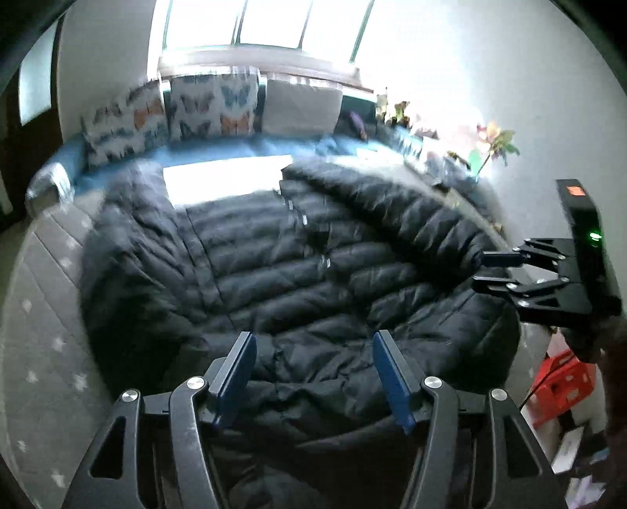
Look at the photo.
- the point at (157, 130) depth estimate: 109 centimeters
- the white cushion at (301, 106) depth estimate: 143 centimeters
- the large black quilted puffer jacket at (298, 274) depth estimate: 27 centimeters
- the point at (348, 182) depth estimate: 38 centimeters
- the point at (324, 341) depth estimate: 22 centimeters
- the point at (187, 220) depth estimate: 27 centimeters
